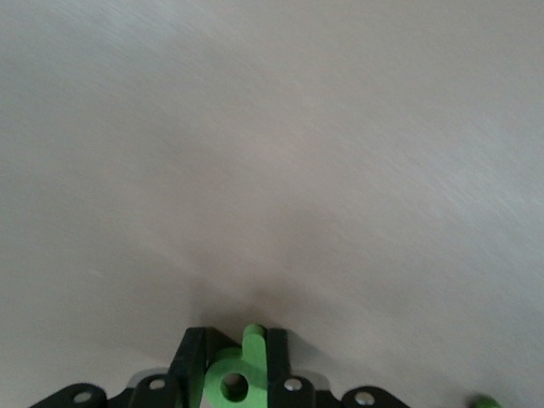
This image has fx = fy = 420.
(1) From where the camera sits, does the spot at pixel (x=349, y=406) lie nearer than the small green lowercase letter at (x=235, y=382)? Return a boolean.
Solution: True
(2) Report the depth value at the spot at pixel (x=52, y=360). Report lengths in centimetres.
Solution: 16.1 cm.
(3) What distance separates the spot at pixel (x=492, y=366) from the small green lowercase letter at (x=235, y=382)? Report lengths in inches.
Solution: 3.8 in.
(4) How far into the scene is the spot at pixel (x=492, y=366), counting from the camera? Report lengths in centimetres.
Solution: 15.5 cm.
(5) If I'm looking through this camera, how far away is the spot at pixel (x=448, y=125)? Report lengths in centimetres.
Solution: 14.2 cm.
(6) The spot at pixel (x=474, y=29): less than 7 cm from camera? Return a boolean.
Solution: False
